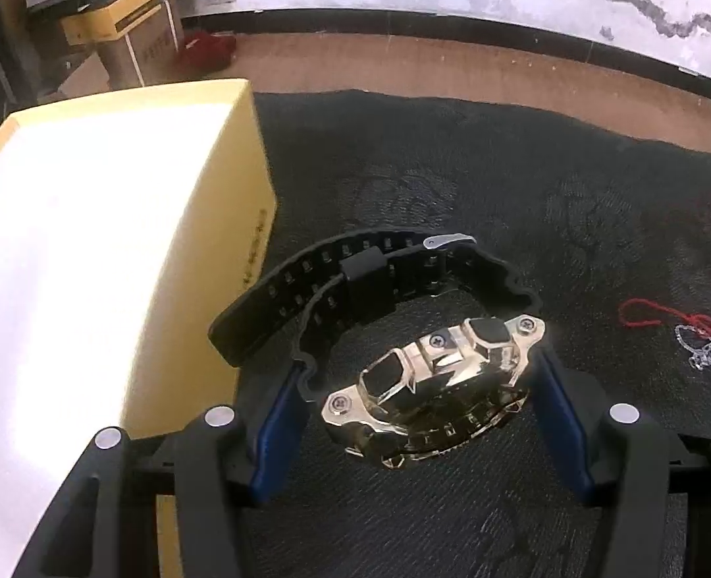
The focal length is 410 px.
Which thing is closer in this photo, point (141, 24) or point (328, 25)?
point (141, 24)

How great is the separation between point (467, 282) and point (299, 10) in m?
1.553

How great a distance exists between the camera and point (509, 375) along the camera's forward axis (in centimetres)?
8.7

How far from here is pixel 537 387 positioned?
0.303 feet

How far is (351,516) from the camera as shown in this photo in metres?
0.192

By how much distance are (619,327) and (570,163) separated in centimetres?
16.4

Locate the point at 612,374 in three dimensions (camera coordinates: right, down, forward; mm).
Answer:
(161, 60, 218)

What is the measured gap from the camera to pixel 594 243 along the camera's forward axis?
0.882 ft

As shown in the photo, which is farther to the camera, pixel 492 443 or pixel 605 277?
pixel 605 277

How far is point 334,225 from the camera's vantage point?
0.288 meters

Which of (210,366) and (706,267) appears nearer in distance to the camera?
(210,366)

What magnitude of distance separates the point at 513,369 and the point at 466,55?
1447 millimetres

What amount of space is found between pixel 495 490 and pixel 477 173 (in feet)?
0.785

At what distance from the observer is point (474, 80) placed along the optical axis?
1.135 m

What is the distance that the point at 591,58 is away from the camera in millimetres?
1181

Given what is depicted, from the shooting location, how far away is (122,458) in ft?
0.228

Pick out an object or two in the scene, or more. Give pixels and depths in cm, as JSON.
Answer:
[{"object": "open yellow box", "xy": [259, 215], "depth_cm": 25.6}, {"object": "gold-cased watch", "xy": [436, 393], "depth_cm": 8.4}, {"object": "black strap", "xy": [351, 281], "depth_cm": 11.6}, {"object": "black cloth", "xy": [482, 532], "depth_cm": 18.1}]

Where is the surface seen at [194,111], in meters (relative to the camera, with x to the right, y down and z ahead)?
(-0.094, -0.095, 0.199)
